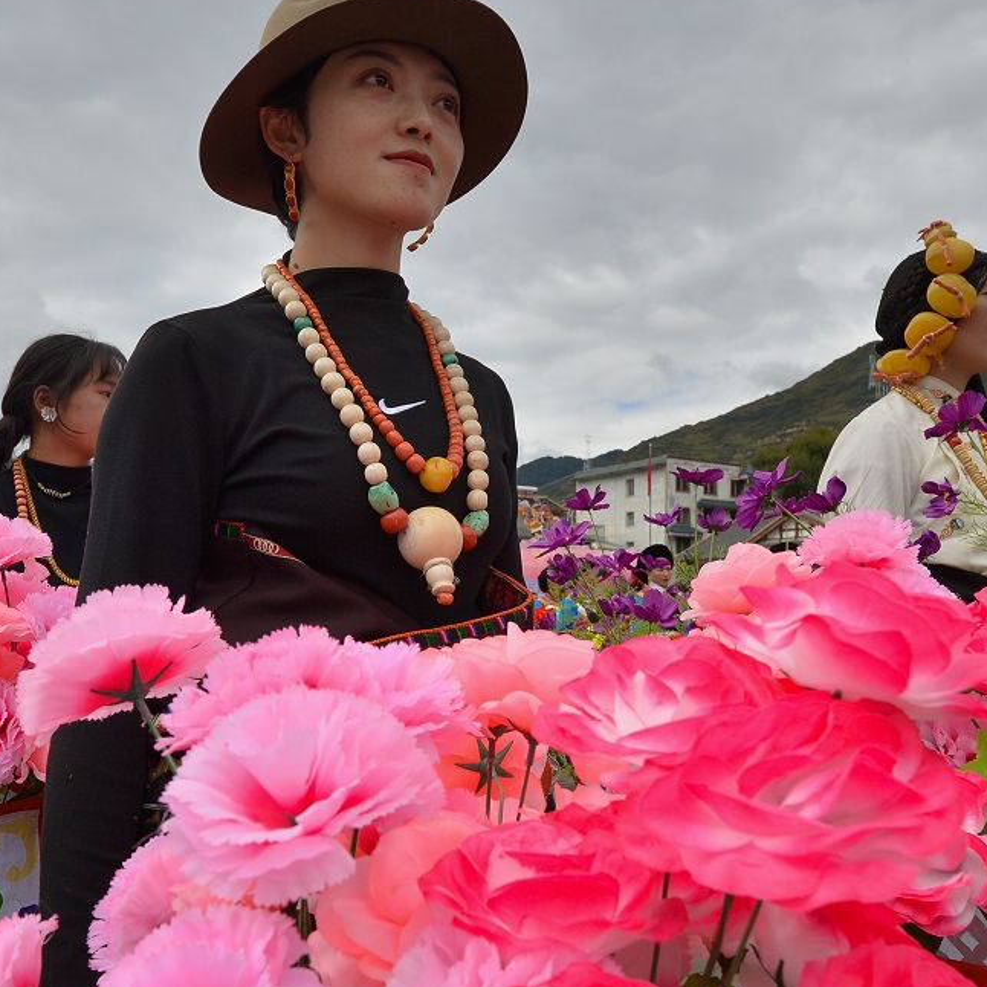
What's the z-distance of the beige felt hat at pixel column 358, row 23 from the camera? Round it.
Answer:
132 cm
